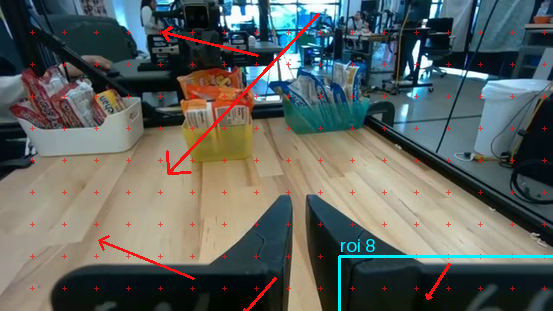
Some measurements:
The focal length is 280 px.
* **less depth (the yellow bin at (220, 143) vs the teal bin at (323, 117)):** the yellow bin
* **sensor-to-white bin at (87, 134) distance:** 0.532 meters
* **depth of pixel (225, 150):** 0.506 meters
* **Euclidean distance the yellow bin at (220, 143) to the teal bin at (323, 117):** 0.248 meters
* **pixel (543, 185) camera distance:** 1.858 meters
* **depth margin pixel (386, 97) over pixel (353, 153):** 3.533 meters
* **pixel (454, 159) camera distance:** 2.302 meters
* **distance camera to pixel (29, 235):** 0.340 meters
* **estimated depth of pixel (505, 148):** 2.229 meters
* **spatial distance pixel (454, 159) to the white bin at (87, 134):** 2.560 meters
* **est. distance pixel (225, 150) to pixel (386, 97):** 4.050 meters
